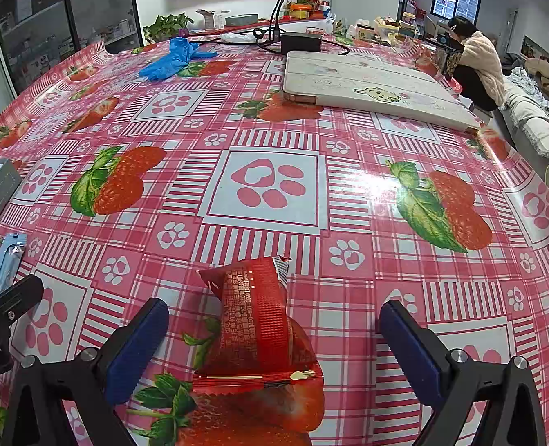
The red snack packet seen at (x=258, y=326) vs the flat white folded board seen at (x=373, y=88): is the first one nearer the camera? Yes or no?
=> yes
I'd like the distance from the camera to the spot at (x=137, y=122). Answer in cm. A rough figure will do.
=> 22
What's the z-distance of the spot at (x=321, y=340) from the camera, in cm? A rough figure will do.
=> 10
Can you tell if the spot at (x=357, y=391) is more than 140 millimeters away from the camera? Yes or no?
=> no
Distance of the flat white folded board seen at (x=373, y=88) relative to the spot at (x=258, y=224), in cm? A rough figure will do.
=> 22
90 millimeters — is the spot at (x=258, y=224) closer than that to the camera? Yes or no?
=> no
